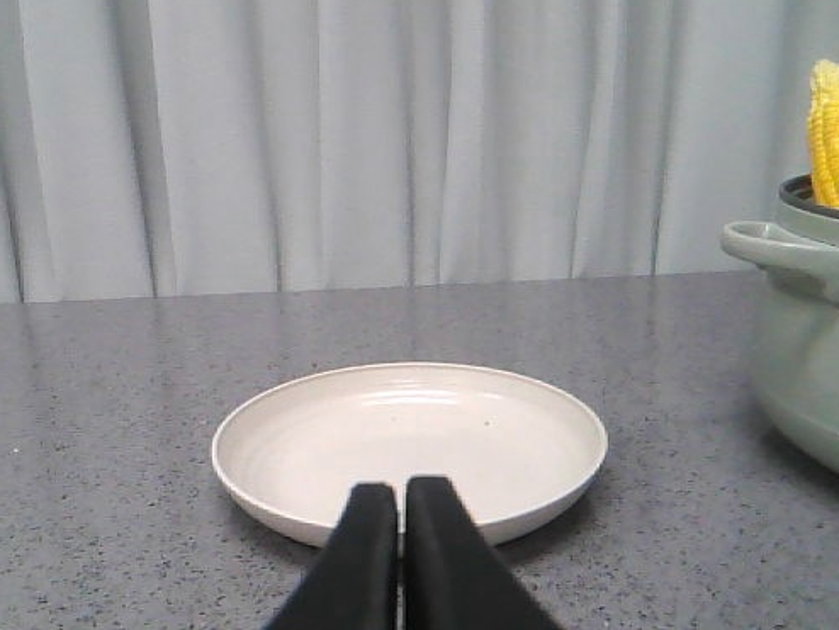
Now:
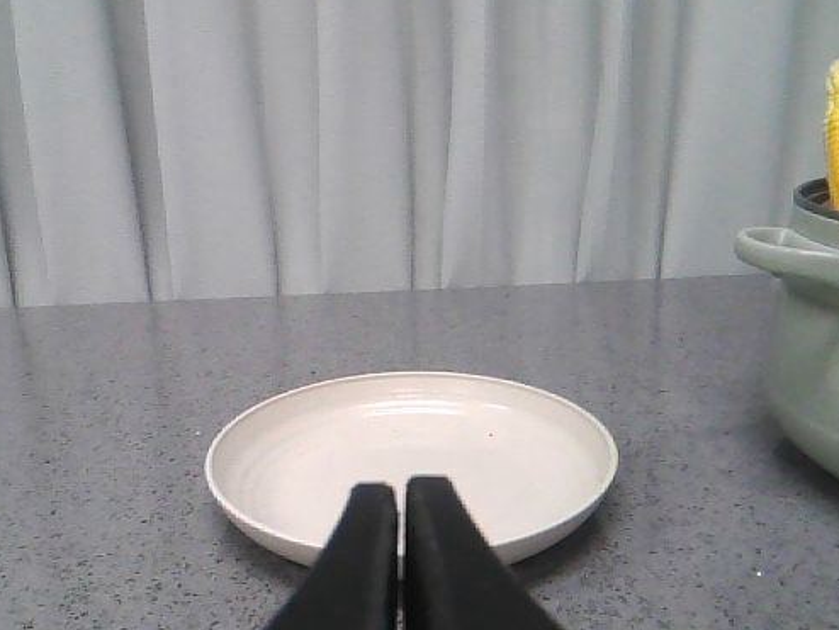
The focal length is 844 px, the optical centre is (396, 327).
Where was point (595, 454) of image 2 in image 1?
[586, 440]
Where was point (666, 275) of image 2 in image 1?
[660, 271]
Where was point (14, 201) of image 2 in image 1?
[21, 197]
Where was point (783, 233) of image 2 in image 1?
[767, 227]
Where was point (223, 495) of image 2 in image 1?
[229, 478]
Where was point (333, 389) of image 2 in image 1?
[334, 379]
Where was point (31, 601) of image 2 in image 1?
[45, 578]
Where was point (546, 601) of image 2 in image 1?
[537, 579]
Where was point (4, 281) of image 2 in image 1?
[11, 276]
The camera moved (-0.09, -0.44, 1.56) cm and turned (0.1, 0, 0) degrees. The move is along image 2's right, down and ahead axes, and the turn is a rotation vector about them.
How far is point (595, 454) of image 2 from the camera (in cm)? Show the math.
Match in image 1: (586, 440)
Lens distortion: small
Corrected for the turn = (586, 440) rotated by (-0.1, 0, 0) degrees = (586, 441)
Disparity in y = 441 - 454 = -13 px
Pixels from centre = 441 - 327 = 114 px
Depth = (focal length * move down - pixels from centre * move ahead) / disparity = (844 * (-0.44) - 114 * 1.56) / (-13) = (-371.36 - 177.84) / (-13) = -549.2 / (-13) = 42.2 cm
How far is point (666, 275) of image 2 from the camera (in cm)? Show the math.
Match in image 1: (660, 271)
Lens distortion: small
Corrected for the turn = (660, 271) rotated by (-0.1, 0, 0) degrees = (660, 272)
Disparity in x = 660 - 666 = -6 px, too small to triangulate
Depth by eye ≈ 82.9 cm
